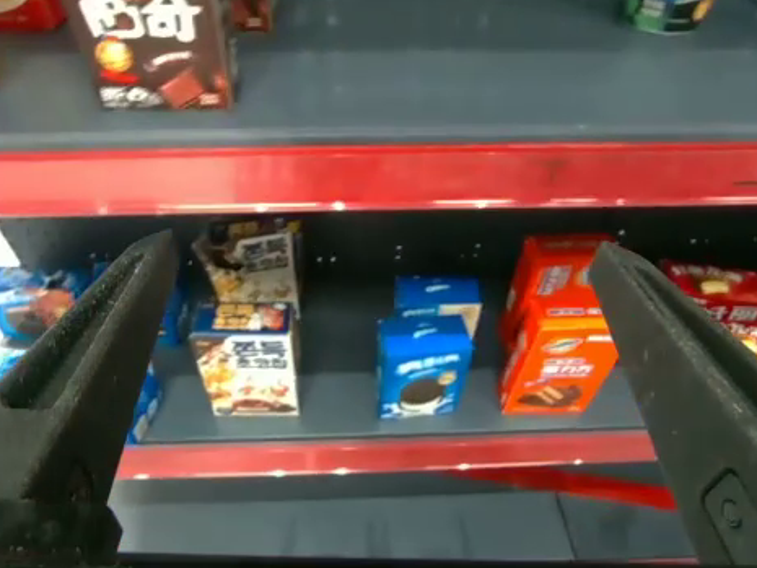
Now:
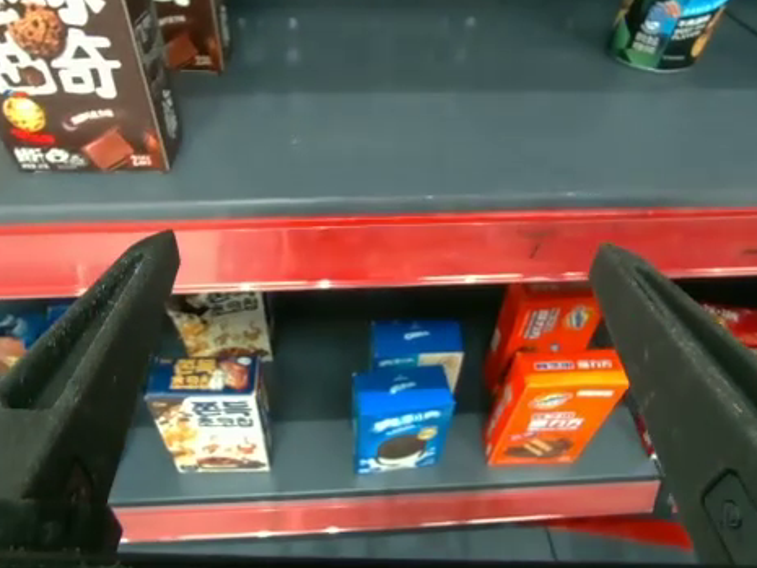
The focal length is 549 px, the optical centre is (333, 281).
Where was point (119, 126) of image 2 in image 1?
[193, 67]
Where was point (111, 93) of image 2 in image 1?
[189, 37]
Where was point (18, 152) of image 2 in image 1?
[103, 92]
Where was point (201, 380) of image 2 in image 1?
[240, 321]
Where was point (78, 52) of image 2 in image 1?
[166, 0]
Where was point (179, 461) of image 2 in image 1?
[216, 403]
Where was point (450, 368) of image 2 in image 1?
[469, 318]
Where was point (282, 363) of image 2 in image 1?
[310, 322]
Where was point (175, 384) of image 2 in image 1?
[217, 325]
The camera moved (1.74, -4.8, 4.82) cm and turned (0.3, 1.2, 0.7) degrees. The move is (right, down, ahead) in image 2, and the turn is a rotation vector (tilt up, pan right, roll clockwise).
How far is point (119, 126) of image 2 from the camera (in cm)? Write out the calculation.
Same point in image 1: (193, 67)
Lens distortion: small
Corrected for the turn = (193, 67) rotated by (-0.3, -1.2, -0.7) degrees = (178, 71)
Shift in x = 178 - 119 = 59 px
Pixels from centre = 178 - 333 = -155 px
Depth = (focal length * move right - pixels from centre * move ahead) / shift = (549 * 1.74 - (-155) * 4.82) / 59 = (955.26 - (-747.1)) / 59 = 1702.36 / 59 = 28.9 cm
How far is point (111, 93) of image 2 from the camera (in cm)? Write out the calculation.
Same point in image 1: (189, 37)
Lens distortion: small
Corrected for the turn = (189, 37) rotated by (-0.3, -1.2, -0.7) degrees = (174, 41)
Shift in x = 174 - 111 = 63 px
Pixels from centre = 174 - 333 = -159 px
Depth = (focal length * move right - pixels from centre * move ahead) / shift = (549 * 1.74 - (-159) * 4.82) / 63 = (955.26 - (-766.38)) / 63 = 1721.64 / 63 = 27.3 cm
